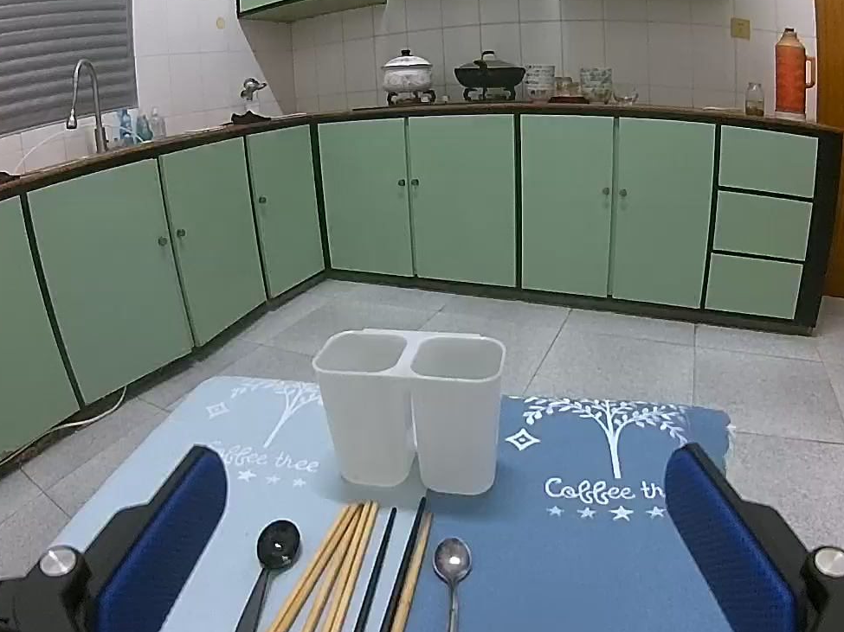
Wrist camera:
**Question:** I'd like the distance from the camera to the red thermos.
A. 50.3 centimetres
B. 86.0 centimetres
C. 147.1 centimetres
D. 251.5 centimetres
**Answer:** C

